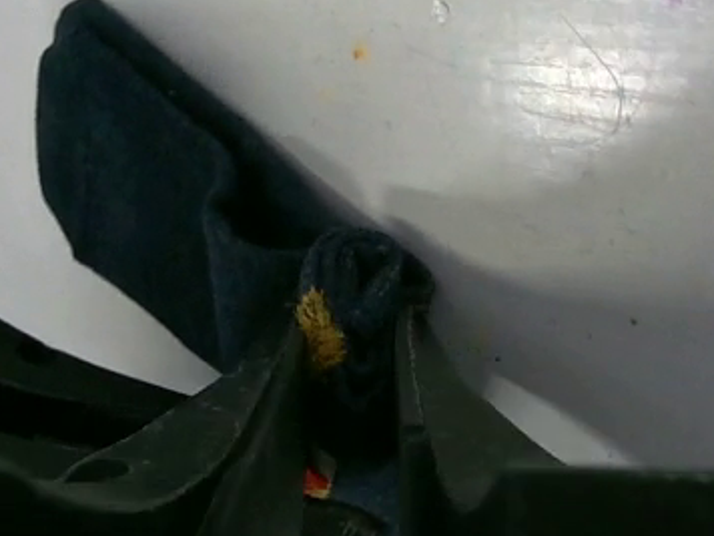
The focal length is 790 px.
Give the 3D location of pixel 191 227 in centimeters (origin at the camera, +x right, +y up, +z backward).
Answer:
(-3.9, 1.0, -18.6)

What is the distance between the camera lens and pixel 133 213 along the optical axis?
0.202 meters

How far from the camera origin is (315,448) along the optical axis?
0.148 meters

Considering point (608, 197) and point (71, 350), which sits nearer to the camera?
point (608, 197)

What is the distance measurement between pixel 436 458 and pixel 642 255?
2.01 inches

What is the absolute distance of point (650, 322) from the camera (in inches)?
4.58

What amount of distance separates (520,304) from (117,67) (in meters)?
0.111

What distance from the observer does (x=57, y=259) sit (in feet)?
0.983

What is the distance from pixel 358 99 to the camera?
0.142 metres

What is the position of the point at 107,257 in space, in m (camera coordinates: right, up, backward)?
(-0.069, 0.003, -0.220)

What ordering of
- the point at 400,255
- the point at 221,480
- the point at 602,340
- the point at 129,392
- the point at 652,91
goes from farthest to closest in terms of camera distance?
the point at 129,392
the point at 400,255
the point at 602,340
the point at 652,91
the point at 221,480

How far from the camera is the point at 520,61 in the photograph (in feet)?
0.371

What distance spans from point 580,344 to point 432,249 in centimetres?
3.2

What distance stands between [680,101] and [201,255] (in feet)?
0.394

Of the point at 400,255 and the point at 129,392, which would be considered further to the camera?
the point at 129,392

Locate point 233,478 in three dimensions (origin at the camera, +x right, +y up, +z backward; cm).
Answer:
(-1.3, -2.2, -8.3)

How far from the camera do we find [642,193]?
0.354ft

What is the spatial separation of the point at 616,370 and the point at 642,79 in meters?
0.048

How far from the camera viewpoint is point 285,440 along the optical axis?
0.124 meters

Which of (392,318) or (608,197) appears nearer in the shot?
(608,197)

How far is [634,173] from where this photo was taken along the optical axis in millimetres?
107

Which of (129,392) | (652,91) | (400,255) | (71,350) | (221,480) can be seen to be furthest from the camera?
(71,350)
